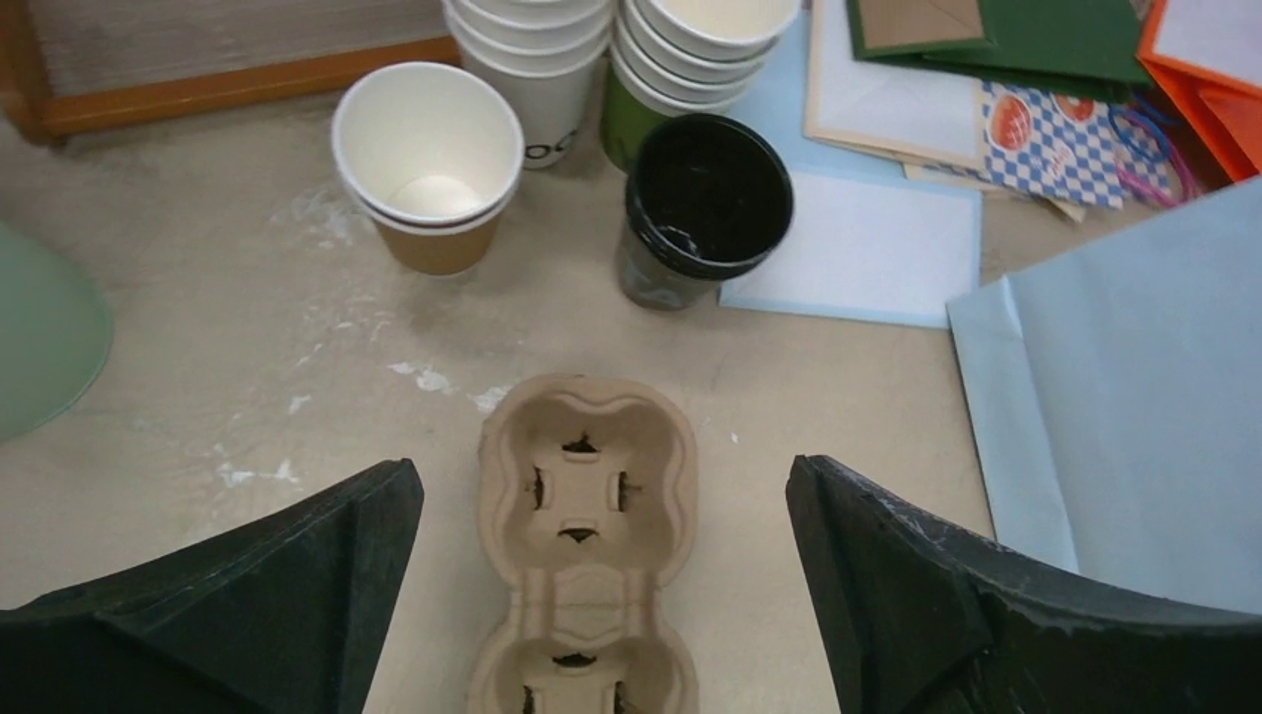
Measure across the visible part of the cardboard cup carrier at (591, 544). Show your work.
Real size ≈ 9.6 cm
Edges: (484, 544), (691, 544)
Apparent size = 691 - 484 = 207 px
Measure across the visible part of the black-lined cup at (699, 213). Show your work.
Real size ≈ 8.8 cm
Edges: (624, 204), (789, 225)
Apparent size = √((789 - 624)² + (225 - 204)²) = 166 px
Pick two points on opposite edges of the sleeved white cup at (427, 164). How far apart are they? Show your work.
Real size ≈ 8.9 cm
Edges: (363, 211), (508, 107)
Apparent size = √((508 - 363)² + (211 - 107)²) = 178 px
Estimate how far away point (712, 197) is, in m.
0.386
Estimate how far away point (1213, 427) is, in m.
0.305
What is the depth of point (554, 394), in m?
0.308
